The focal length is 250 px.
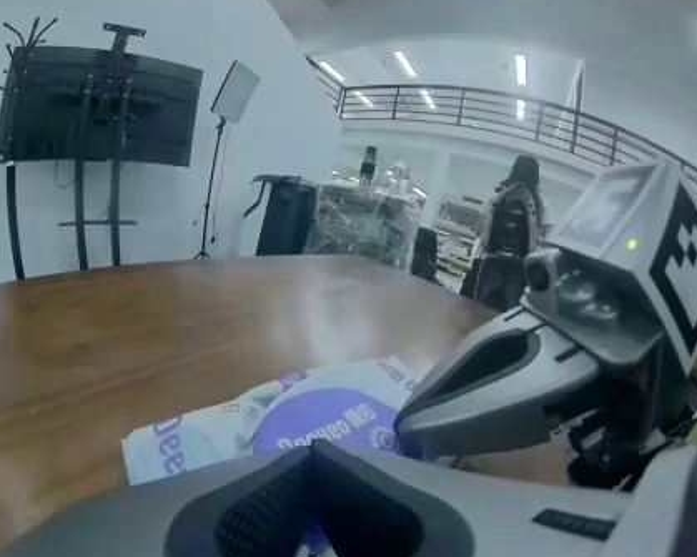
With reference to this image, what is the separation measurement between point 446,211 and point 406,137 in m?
1.494

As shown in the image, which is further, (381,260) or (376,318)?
(381,260)

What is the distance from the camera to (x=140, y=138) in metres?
1.127

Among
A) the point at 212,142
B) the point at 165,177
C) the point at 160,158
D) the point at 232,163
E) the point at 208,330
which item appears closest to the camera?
the point at 208,330

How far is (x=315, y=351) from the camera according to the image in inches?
9.74

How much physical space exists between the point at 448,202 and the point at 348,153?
2237 millimetres

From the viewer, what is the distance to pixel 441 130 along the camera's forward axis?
13.106 feet

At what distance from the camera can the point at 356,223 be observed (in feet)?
4.436

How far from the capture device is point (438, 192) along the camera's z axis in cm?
444.0

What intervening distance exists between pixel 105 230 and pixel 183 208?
652mm

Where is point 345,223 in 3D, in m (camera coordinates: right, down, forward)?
(-0.015, -0.297, 1.369)

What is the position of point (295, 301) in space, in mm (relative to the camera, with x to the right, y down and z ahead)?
(-76, 33, 356)

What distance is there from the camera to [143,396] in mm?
124

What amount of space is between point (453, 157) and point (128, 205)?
15.001 feet

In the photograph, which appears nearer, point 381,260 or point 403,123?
point 381,260

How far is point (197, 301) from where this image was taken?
27.3 centimetres

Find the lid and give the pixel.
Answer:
(331, 419)

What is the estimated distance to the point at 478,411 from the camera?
0.099 metres
